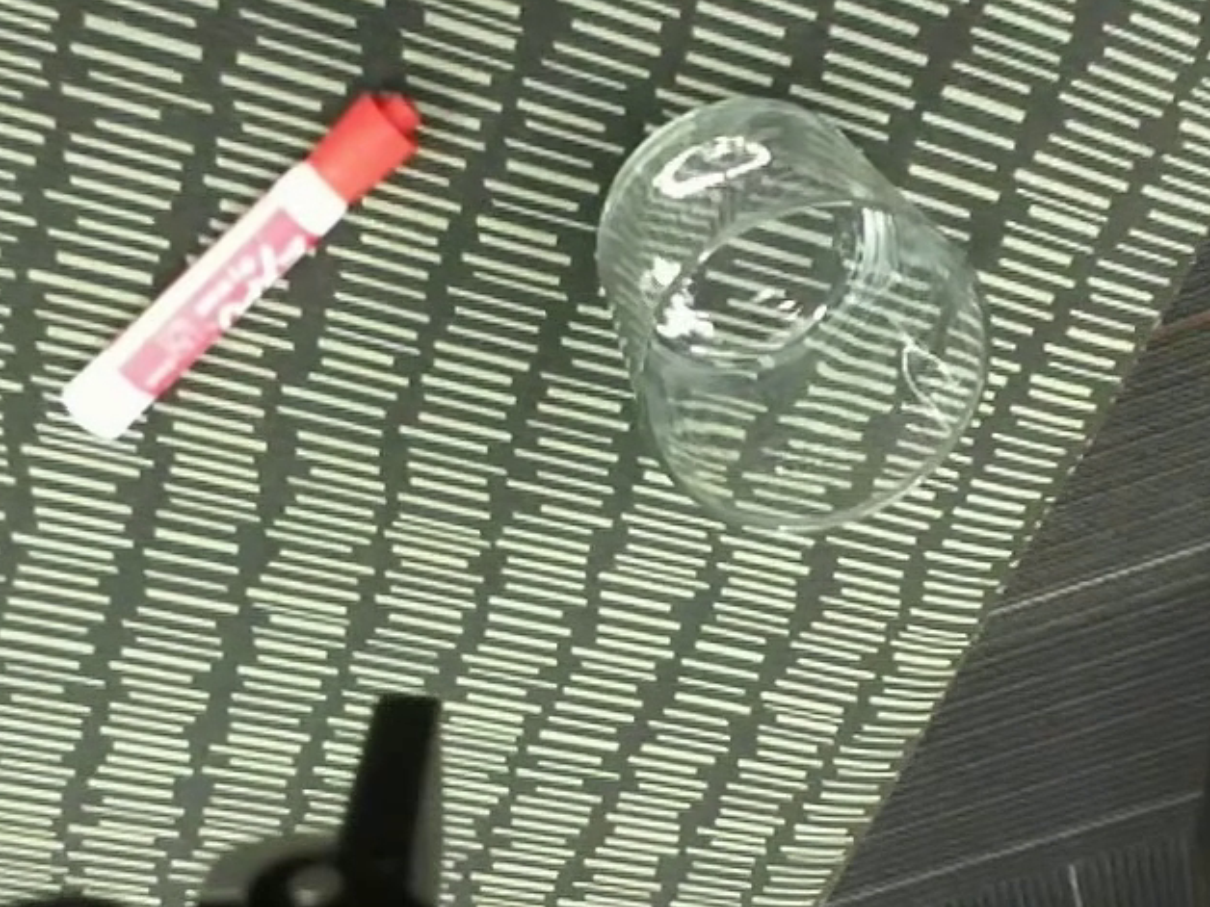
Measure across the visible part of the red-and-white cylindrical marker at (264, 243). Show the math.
True size ≈ 12.1 cm
Edge pixels: (81, 425), (408, 101)
Apparent size = √((408 − 81)² + (425 − 101)²) = 460 px
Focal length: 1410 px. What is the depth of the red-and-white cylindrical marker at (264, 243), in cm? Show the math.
Distance = focal length × true size ÷ apparent size = 1410 × 12.1 ÷ 460 = 37.1 cm
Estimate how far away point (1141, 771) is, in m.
1.330
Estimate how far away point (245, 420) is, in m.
0.400
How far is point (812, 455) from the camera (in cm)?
42.5
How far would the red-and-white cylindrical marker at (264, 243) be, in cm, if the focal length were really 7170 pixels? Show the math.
Distance = focal length × true size ÷ apparent size = 7170 × 12.1 ÷ 460 = 188.6 cm
